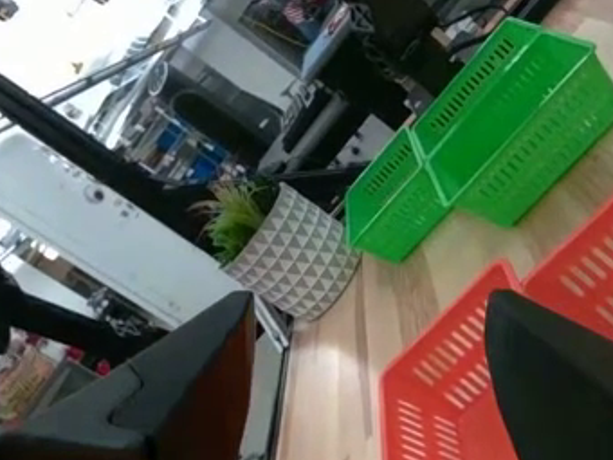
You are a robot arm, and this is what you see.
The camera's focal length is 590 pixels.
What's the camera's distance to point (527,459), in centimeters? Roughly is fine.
9 cm.
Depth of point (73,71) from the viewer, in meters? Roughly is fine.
3.74 m.
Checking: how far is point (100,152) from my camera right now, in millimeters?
785 mm.
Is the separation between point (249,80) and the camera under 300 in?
Yes.
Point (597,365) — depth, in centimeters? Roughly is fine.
8 cm.
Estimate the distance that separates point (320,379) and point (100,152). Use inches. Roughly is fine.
17 in.
